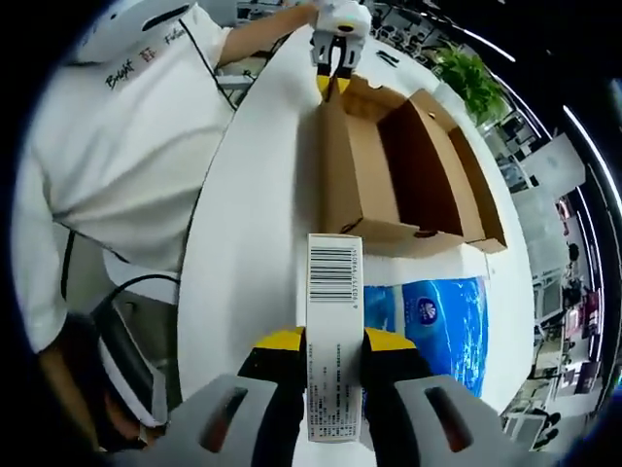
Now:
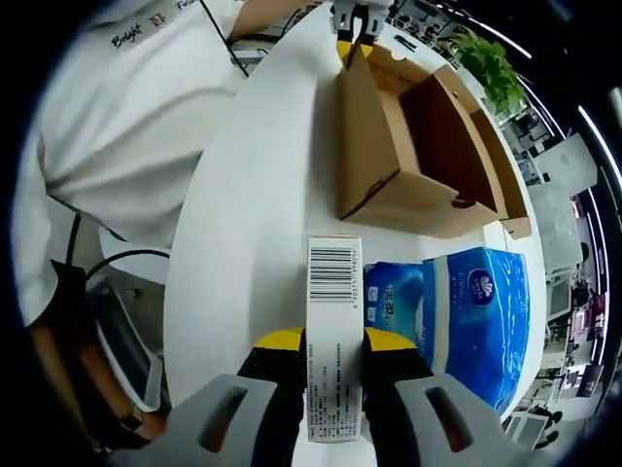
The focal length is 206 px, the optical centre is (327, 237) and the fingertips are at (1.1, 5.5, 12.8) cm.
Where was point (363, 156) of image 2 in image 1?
[338, 195]
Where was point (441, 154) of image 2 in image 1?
[416, 177]
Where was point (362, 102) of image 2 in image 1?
[337, 140]
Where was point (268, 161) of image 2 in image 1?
[258, 197]
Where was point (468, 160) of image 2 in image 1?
[440, 184]
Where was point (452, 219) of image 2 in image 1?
[421, 244]
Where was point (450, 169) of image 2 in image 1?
[425, 192]
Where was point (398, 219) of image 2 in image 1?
[370, 247]
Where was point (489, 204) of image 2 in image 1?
[454, 230]
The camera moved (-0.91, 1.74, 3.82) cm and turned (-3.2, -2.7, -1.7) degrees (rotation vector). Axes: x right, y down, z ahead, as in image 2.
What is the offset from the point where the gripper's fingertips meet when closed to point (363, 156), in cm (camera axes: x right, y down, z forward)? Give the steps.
Match in image 1: (338, 195)
Lens distortion: too large to triangulate
Depth: about 16.8 cm
Right of the camera: about 3.2 cm
Down from the camera: about -7.1 cm
From the fingertips = (right, down, depth) - fingertips = (3.2, -7.1, 16.8) - (1.1, 5.5, 12.8) = (2.1, -12.6, 4.0) cm
Would closing now pinch that exact spot? no
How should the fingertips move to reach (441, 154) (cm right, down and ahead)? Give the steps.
Match in image 1: (416, 177)
Lens distortion: too large to triangulate
Depth: about 25.3 cm
Right of the camera: about 16.9 cm
Down from the camera: about -12.3 cm
From the fingertips = (right, down, depth) - fingertips = (16.9, -12.3, 25.3) - (1.1, 5.5, 12.8) = (15.8, -17.8, 12.5) cm
Would closing now pinch that exact spot? no
